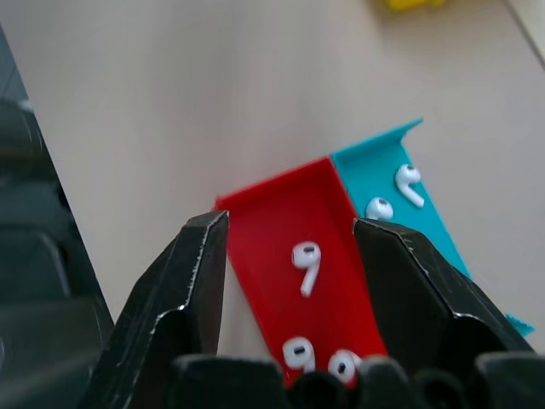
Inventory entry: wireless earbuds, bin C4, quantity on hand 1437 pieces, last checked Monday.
Any idea how far the teal tray at x=410, y=212 is from the earbuds at x=307, y=264? Answer: 7.6 cm
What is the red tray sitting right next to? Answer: The red tray is right next to a teal tray.
Tell me which of the red tray at x=307, y=221 and pixel x=513, y=331 sits nearer to the lens. Answer: pixel x=513, y=331
which one closer to camera, the earbuds at x=307, y=264 or pixel x=420, y=267? Answer: pixel x=420, y=267
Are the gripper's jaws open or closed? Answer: They are open.
From the camera, how far is the teal tray at x=410, y=212? Answer: 21.3 cm
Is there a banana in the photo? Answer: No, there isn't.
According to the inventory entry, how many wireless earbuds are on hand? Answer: There are 1437 pieces on hand.
